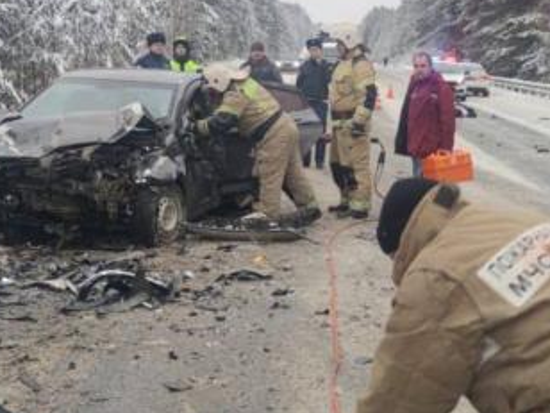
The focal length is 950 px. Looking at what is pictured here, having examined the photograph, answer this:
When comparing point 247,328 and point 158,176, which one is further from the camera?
point 158,176

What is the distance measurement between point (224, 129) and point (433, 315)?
743 centimetres

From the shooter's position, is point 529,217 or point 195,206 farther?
point 195,206

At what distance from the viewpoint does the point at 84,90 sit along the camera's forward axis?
9695 mm

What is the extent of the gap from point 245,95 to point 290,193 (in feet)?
4.05

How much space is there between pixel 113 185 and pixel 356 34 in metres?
4.10

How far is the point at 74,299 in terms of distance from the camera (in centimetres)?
689

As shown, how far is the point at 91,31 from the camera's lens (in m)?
21.9

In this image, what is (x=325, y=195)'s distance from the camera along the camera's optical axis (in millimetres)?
12078

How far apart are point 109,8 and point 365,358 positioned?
1982 centimetres

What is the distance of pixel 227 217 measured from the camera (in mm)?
10422

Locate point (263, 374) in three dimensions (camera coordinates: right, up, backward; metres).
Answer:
(-0.06, -0.95, -5.37)

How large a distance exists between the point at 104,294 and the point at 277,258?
1.97 metres

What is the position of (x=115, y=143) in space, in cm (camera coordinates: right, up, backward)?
(-139, 55, -838)

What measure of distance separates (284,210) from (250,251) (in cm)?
233

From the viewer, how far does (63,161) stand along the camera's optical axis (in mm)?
8172

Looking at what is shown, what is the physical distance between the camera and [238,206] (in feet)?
34.6

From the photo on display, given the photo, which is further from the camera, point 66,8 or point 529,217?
point 66,8

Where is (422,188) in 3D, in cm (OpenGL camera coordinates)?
(36, 4, -231)

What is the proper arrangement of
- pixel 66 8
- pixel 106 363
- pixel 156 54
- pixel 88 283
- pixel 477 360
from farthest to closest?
pixel 66 8, pixel 156 54, pixel 88 283, pixel 106 363, pixel 477 360

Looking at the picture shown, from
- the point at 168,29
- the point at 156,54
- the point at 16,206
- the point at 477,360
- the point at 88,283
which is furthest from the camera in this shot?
the point at 168,29

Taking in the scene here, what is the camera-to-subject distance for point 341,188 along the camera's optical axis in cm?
1074

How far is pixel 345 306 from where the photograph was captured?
682 cm
